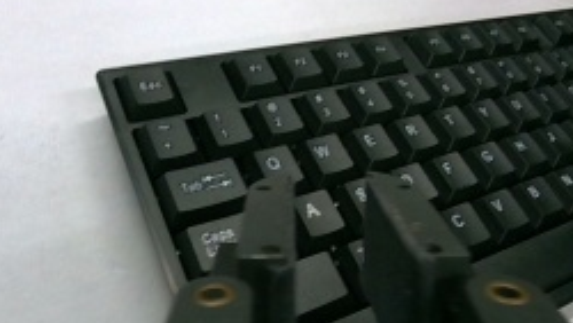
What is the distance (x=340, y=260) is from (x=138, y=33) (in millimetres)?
129

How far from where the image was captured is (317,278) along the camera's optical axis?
13.8cm

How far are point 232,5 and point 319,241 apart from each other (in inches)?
5.37

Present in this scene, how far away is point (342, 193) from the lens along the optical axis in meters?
0.159

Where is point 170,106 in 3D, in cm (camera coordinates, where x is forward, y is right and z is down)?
(16.3, -3.8, -1.8)

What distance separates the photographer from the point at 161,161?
148mm

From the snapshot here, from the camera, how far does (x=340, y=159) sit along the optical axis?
164 mm

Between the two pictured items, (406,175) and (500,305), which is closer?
(500,305)

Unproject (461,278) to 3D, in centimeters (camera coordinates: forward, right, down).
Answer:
(7.4, 2.6, 1.8)

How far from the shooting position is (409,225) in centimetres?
8.3

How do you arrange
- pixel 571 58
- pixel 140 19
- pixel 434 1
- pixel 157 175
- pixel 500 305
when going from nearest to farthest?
pixel 500 305
pixel 157 175
pixel 140 19
pixel 571 58
pixel 434 1

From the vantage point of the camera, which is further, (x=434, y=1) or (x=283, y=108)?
(x=434, y=1)

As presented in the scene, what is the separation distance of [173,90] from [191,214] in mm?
52

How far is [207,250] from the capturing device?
13.4cm

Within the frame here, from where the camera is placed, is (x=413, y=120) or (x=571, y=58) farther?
(x=571, y=58)

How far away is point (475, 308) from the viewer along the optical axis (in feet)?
0.217

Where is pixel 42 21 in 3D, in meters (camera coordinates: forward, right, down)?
(0.200, -0.097, -0.056)

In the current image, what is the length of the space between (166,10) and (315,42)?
7.1 centimetres

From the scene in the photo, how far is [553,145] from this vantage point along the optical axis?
197 mm

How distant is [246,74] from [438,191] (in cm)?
7.9

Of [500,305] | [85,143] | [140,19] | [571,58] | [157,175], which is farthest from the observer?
[571,58]

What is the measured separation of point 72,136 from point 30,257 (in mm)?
46

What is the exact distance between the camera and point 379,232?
9.3 centimetres
